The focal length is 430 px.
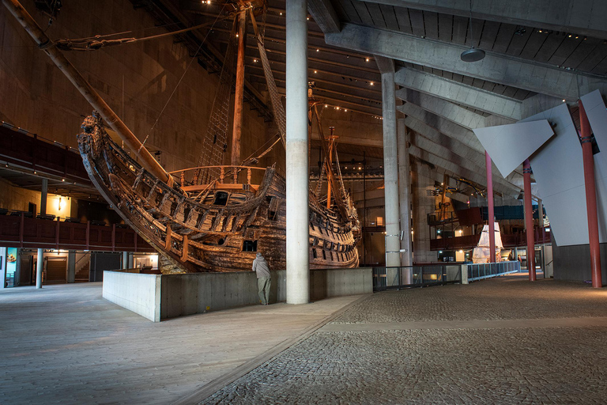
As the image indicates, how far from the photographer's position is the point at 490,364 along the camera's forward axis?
4.48 m

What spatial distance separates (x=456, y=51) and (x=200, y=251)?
12606mm

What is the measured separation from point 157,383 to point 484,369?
313cm

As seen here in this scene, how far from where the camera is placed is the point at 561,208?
17.4 meters

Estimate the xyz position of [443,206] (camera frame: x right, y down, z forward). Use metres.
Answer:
(14.67, 0.37, 45.16)

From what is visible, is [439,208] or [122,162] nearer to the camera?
[122,162]

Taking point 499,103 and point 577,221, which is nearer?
point 577,221

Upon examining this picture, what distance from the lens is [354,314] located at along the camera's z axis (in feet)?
28.1

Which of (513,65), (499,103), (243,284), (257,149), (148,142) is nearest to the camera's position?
(243,284)

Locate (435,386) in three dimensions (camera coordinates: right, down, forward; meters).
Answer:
(1.14, 1.59, 3.74)

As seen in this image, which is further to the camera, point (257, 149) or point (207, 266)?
point (257, 149)

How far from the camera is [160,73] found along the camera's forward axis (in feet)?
86.2

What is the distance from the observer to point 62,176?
19.0 m

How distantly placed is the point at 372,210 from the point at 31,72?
3873cm

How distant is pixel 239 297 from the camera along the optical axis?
9.94m

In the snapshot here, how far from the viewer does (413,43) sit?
18391mm

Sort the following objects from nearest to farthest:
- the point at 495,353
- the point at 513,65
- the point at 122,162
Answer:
the point at 495,353, the point at 122,162, the point at 513,65

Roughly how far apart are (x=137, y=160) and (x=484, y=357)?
22.7m

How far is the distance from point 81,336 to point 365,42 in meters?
17.1

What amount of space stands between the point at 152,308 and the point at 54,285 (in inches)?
636

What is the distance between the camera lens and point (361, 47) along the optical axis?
19609mm

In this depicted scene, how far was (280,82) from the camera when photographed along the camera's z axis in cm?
3597

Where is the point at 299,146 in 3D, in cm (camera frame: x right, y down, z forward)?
(-11, -143, 1106)
